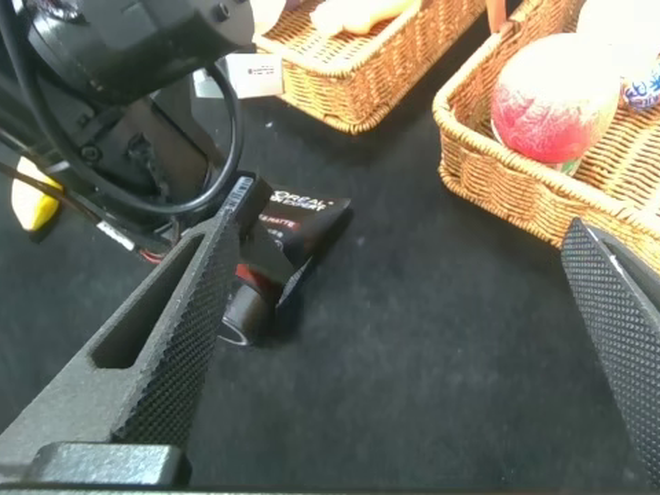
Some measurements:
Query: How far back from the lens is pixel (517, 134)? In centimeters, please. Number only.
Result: 23.8
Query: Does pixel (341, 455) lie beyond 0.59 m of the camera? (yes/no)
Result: no
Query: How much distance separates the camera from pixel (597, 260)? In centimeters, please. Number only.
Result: 9.5
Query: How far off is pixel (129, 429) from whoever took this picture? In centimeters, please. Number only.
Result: 7.5
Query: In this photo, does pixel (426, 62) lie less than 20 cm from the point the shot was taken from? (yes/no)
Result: no
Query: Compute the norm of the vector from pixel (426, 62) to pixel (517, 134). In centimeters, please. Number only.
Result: 17.6
